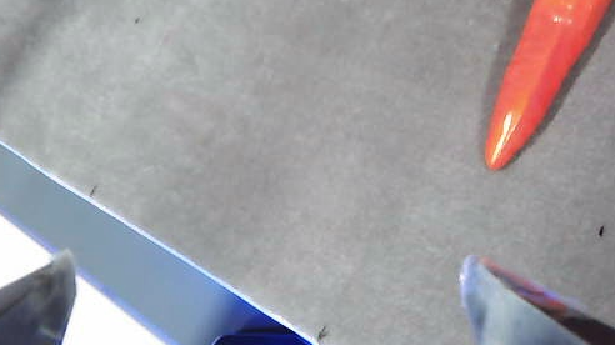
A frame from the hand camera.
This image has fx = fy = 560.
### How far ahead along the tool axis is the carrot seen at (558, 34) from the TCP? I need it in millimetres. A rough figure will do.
203

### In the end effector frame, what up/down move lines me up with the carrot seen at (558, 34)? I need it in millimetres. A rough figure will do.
26 up

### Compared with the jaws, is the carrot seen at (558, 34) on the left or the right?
right

